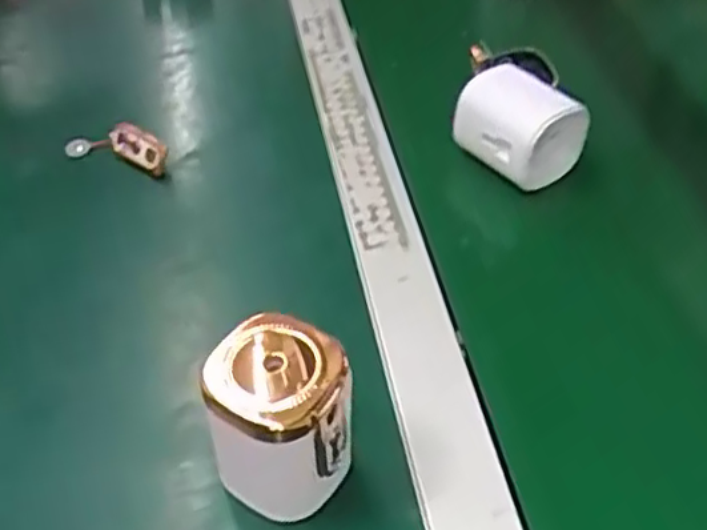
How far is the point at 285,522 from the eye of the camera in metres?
0.366

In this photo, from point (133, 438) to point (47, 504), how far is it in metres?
0.050

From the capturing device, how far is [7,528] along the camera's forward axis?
352 mm

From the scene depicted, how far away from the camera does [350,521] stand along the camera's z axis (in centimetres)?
36.8

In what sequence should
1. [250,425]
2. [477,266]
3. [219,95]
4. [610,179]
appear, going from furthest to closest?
[219,95]
[610,179]
[477,266]
[250,425]

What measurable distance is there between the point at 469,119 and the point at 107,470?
0.303 meters

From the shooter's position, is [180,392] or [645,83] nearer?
[180,392]

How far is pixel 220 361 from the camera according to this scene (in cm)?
33.7

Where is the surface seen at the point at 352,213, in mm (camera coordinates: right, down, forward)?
(-1, -31, 503)

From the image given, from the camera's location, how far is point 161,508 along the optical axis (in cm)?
37.2

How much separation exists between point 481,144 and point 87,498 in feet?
1.034

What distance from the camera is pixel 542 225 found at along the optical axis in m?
0.505

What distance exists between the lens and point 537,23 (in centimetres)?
74.5

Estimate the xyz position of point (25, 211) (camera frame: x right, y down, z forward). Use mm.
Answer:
(-222, -37, 556)

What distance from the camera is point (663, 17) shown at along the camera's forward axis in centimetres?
77.2

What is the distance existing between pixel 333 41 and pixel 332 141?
0.152 m

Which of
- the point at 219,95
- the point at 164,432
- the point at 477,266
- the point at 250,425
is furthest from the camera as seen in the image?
the point at 219,95

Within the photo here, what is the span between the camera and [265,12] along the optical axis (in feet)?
2.318

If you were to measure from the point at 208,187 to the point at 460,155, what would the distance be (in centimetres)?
17.0

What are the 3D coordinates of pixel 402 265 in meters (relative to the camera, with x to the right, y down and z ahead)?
(0.028, 0.000, 0.482)

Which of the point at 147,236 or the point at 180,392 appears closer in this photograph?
the point at 180,392

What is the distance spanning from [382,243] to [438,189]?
0.213 feet

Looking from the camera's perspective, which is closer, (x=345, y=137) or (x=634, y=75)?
(x=345, y=137)
